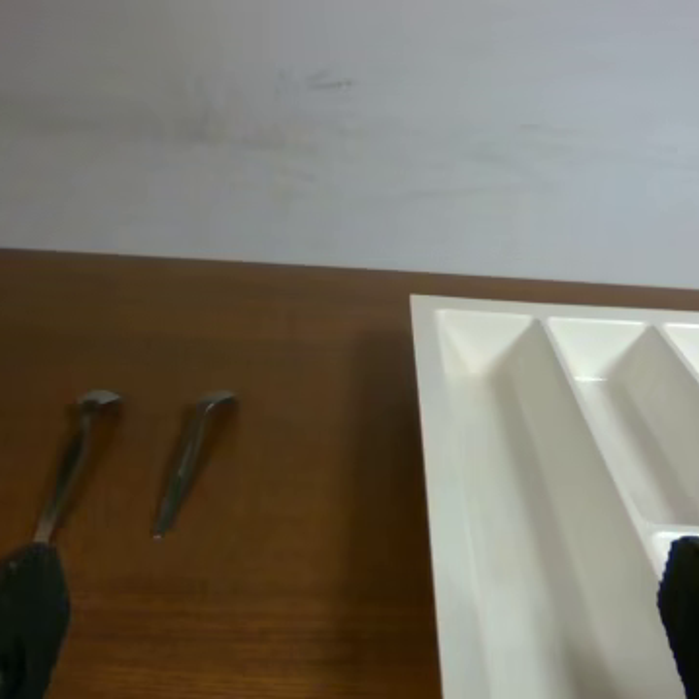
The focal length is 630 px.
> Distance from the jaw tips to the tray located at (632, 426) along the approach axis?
That'd be 292 millimeters.
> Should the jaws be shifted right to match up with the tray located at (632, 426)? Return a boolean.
true
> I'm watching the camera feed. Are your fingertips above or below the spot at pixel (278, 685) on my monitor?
The fingertips appear above the spot at pixel (278, 685) in the image.
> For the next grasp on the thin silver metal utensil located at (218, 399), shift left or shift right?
Pretty sure it's left.
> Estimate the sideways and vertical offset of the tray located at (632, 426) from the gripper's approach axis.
Go 178 millimeters right and 162 millimeters down.
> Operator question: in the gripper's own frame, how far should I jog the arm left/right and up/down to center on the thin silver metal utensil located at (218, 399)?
It's 101 millimeters left and 141 millimeters down.
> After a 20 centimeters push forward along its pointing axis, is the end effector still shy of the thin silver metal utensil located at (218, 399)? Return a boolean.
true
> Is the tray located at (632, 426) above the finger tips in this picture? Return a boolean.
True.
